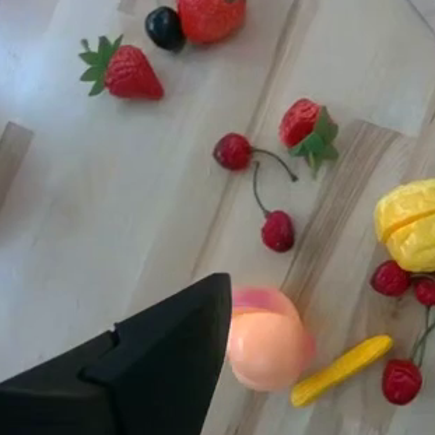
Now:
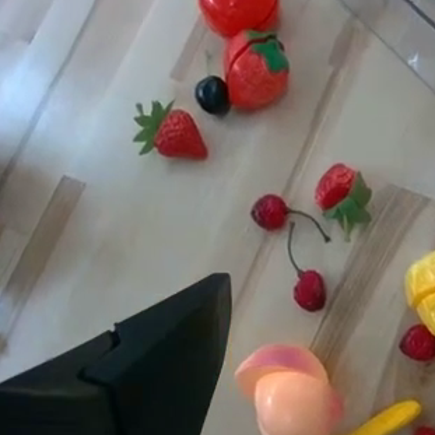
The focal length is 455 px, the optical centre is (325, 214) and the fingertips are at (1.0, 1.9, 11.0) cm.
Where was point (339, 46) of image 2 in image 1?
out of view
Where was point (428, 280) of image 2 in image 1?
[397, 214]
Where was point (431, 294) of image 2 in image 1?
[400, 228]
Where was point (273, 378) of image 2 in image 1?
[244, 319]
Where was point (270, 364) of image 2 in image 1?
[241, 305]
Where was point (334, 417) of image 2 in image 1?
[307, 354]
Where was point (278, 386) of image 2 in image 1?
[249, 327]
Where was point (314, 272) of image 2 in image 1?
[281, 212]
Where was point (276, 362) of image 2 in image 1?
[246, 304]
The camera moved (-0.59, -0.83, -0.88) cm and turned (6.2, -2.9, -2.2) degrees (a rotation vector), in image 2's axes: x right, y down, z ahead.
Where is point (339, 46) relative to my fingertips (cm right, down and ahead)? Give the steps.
Same point in image 1: out of view, so can't triangulate
Depth ≈ 31.4 cm
Right of the camera = (x - centre x) × depth / focal length = (339 - 325) × 31.4 / 455 = 1.0 cm
Down from the camera = (y - centre y) × depth / focal length = (46 - 214) × 31.4 / 455 = -11.6 cm
From the fingertips = (right, down, depth) - fingertips = (1.0, -11.6, 31.4) - (1.0, 1.9, 11.0) = (0.0, -13.5, 20.4) cm
Between the fingers? no
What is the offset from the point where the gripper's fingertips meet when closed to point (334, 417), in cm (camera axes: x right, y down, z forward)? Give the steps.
Same point in image 1: (307, 354)
Lens distortion: small
Corrected for the turn = (307, 354) rotated by (-6.2, 2.9, 2.2) degrees = (323, 409)
Parallax in x = 323 - 334 = -11 px
Pixels from centre = 323 - 325 = -2 px
Depth = (focal length × move right - pixels from centre × move ahead) / parallax = (455 × (-0.59) - (-2) × (-0.88)) / (-11) = (-268.45 - 1.76) / (-11) = -270.21 / (-11) = 24.6 cm
Right of the camera = (x - centre x) × depth / focal length = (334 - 325) × 24.6 / 455 = 0.5 cm
Down from the camera = (y - centre y) × depth / focal length = (417 - 214) × 24.6 / 455 = 11.0 cm
From the fingertips = (right, down, depth) - fingertips = (0.5, 11.0, 24.6) - (1.0, 1.9, 11.0) = (-0.5, 9.1, 13.6) cm
Between the fingers? no
